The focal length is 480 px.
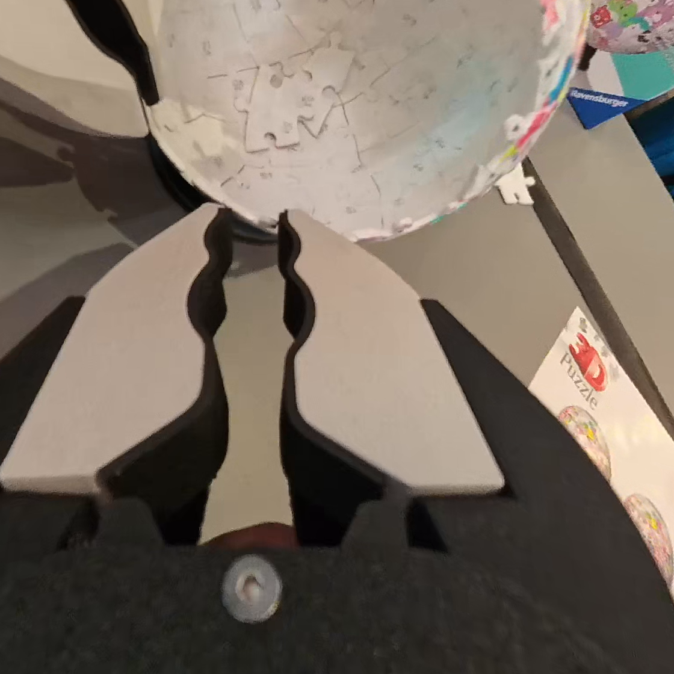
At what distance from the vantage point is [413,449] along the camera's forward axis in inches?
2.89

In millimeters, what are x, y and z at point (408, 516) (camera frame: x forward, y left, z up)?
(69, -8, -22)

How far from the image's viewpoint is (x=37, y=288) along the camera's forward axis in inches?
5.64

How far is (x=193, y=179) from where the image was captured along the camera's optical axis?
0.137 m

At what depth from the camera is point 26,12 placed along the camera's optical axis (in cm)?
8.2

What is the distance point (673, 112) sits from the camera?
1700 mm

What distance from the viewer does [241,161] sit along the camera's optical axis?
15.3 centimetres

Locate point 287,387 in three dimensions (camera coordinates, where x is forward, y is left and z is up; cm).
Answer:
(7.8, 0.8, -0.7)

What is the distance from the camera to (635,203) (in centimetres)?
39.0

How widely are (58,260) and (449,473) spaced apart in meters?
0.139

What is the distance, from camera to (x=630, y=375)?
0.334 meters

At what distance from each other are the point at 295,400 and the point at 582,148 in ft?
1.212

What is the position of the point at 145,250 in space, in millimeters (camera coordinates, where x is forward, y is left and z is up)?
(99, 42, 19)

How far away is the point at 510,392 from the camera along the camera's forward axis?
0.084 metres

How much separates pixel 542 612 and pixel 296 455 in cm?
3.3
